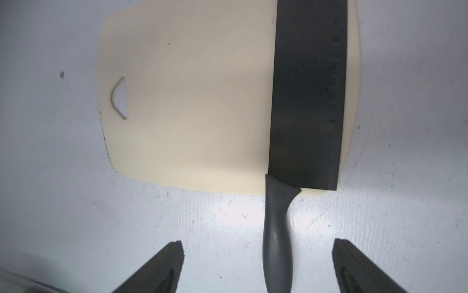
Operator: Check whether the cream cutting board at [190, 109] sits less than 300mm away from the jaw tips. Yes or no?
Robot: Yes.
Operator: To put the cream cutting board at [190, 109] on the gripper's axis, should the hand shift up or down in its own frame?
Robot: Up.
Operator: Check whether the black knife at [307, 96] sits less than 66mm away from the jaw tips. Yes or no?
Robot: No.
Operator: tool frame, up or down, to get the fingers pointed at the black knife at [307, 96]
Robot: Up.
